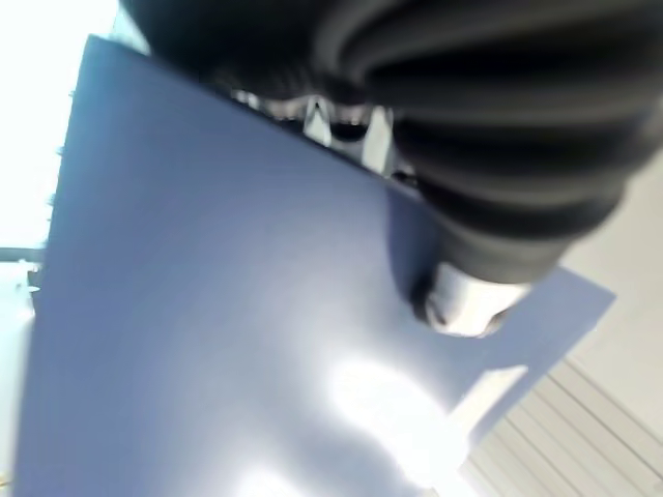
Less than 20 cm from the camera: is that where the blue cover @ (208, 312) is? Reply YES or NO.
YES
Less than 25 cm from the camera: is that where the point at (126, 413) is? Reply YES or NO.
YES
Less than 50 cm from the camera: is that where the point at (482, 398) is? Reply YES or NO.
YES
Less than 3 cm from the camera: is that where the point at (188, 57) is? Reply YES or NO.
NO
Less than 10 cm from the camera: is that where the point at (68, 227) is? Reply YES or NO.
YES
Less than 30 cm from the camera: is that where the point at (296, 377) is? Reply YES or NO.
YES
